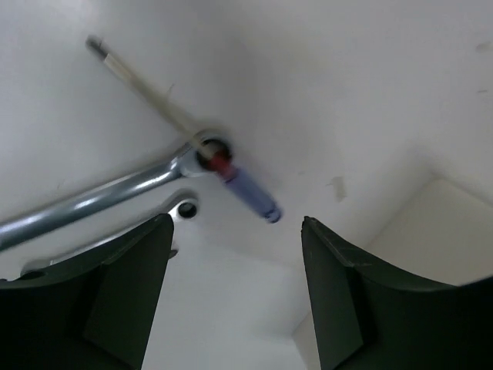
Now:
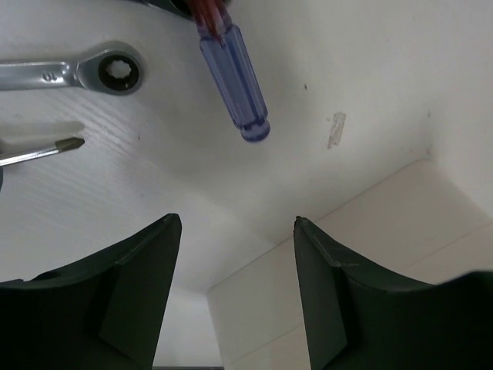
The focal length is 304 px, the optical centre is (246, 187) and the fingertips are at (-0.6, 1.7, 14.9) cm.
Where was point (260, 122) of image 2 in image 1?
[273, 211]
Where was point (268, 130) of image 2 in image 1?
[281, 213]
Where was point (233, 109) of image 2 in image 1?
[254, 210]
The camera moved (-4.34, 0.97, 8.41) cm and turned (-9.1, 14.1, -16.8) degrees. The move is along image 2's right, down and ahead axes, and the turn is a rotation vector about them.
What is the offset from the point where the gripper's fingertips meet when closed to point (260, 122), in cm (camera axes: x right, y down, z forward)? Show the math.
Same point in image 1: (273, 211)
Lens distortion: small
Corrected for the turn = (273, 211) rotated by (9.1, -14.1, 16.8) degrees = (198, 159)
Disparity in x = 198 − 260 = -62 px
Pixels from centre = 198 − 246 = -48 px
Depth = (focal length × move right − pixels from centre × move ahead) / disparity = (304 × (-4.34) − (-48) × 8.41) / (-62) = (-1319.36 − (-403.68)) / (-62) = -915.68 / (-62) = 14.8 cm
Right of the camera = (x − centre x) × depth / focal length = (260 − 246) × 14.8 / 304 = 0.7 cm
Down from the camera = (y − centre y) × depth / focal length = (122 − 187) × 14.8 / 304 = -3.2 cm
From the fingertips = (right, down, depth) − fingertips = (0.7, -3.2, 14.8) − (-0.6, 1.7, 14.9) = (1.3, -4.9, -0.1) cm
Between the fingers? no
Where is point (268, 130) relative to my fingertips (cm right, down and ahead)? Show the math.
Same point in image 1: (281, 213)
Lens distortion: small
Corrected for the turn = (281, 213) rotated by (9.1, -14.1, 16.8) degrees = (205, 163)
Disparity in x = 205 − 268 = -63 px
Pixels from centre = 205 − 246 = -41 px
Depth = (focal length × move right − pixels from centre × move ahead) / disparity = (304 × (-4.34) − (-41) × 8.41) / (-63) = (-1319.36 − (-344.81)) / (-63) = -974.55 / (-63) = 15.5 cm
Right of the camera = (x − centre x) × depth / focal length = (268 − 246) × 15.5 / 304 = 1.1 cm
Down from the camera = (y − centre y) × depth / focal length = (130 − 187) × 15.5 / 304 = -2.9 cm
From the fingertips = (right, down, depth) − fingertips = (1.1, -2.9, 15.5) − (-0.6, 1.7, 14.9) = (1.7, -4.6, 0.6) cm
Between the fingers? no
